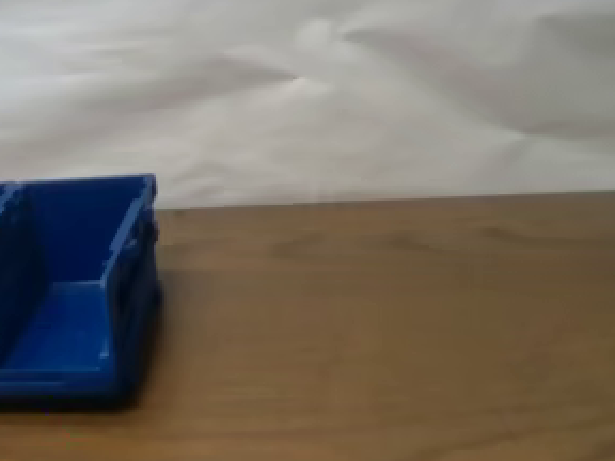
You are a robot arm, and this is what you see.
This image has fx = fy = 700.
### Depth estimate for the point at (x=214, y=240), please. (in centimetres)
That's 56.5 centimeters.

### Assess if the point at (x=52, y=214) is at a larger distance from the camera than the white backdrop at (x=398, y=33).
no

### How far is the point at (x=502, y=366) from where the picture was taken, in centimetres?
Estimated at 41.0 centimeters.

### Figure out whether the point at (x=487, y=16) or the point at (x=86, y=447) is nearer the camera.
The point at (x=86, y=447), I think.

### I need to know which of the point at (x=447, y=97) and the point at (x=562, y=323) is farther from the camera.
The more distant is the point at (x=447, y=97).

